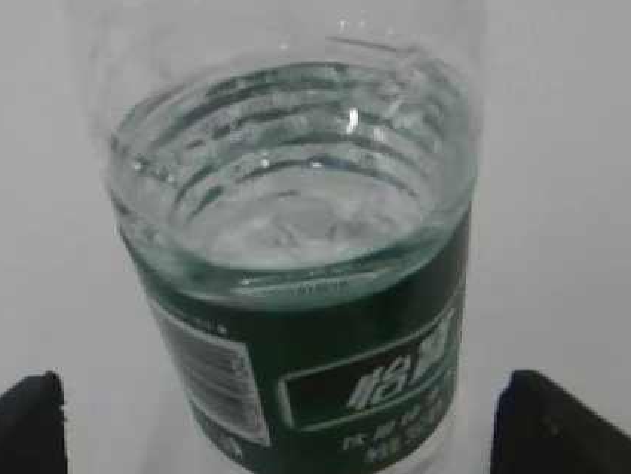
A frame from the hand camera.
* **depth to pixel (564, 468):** 10 cm
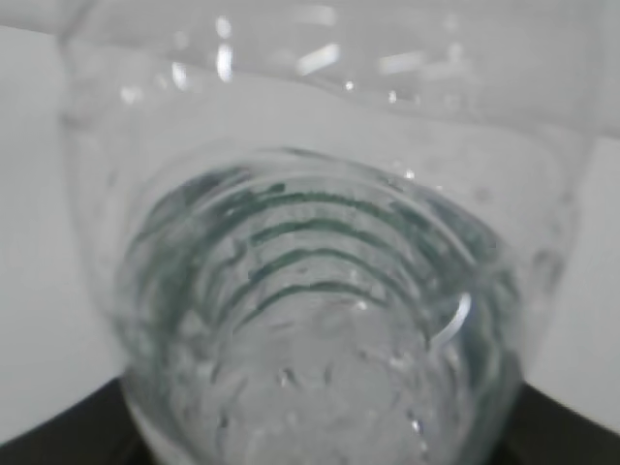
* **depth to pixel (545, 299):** 26 cm
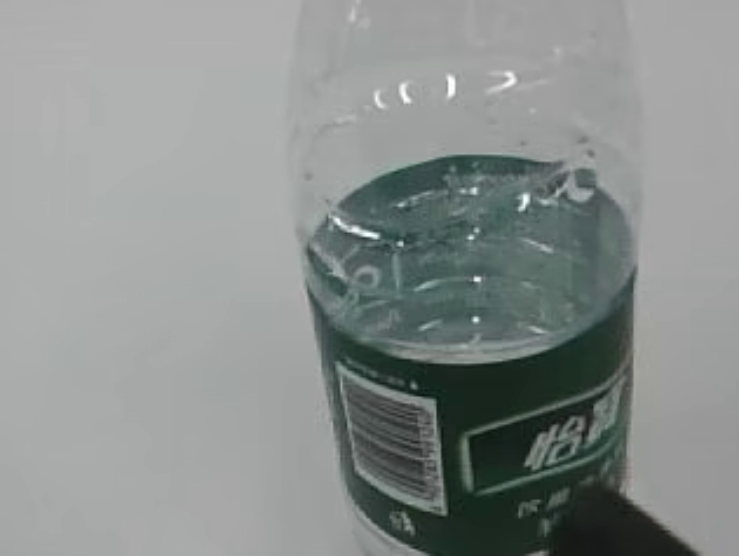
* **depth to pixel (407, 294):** 19 cm
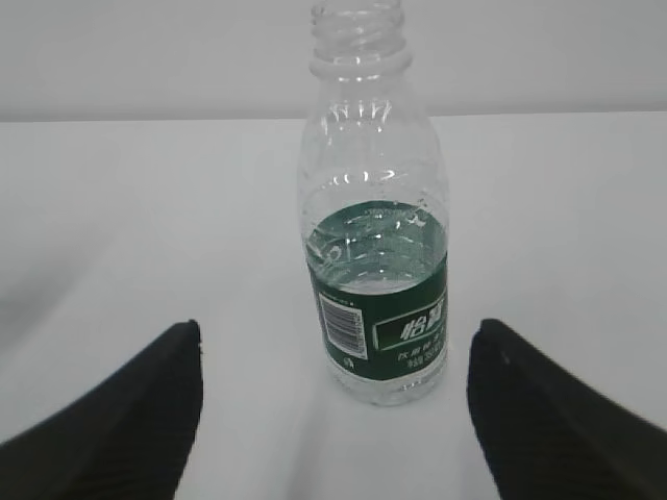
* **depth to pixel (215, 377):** 27 cm
